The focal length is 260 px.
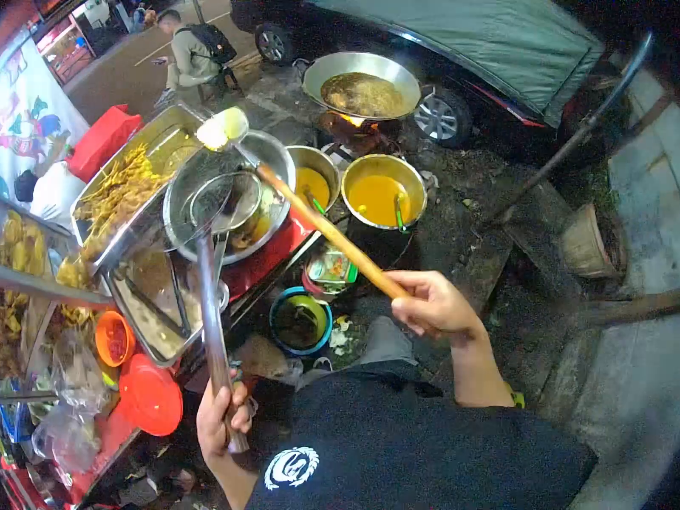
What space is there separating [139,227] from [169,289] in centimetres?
22.9

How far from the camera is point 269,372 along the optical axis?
92.9cm

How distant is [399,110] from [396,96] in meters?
0.079

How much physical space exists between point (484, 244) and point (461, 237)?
17.4 centimetres

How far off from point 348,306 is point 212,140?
1.213m

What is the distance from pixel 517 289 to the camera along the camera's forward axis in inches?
57.09

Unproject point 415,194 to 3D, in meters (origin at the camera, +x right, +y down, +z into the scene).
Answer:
(0.326, -0.260, 1.074)

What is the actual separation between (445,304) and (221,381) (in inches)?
12.35

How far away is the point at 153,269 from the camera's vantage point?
567 millimetres

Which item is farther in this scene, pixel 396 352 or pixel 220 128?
pixel 396 352

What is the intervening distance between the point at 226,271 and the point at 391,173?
80.4cm

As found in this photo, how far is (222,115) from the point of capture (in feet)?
1.605

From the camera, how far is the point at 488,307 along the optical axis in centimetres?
145.6

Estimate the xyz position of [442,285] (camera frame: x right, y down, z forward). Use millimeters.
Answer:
(135, 39, 324)

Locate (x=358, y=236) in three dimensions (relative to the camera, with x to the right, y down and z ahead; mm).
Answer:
(99, -101, 1411)

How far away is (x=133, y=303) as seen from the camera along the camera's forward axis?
506 mm

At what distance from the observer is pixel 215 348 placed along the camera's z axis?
0.326 meters

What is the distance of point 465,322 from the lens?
1.014 feet

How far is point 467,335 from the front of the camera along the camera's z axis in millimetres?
317
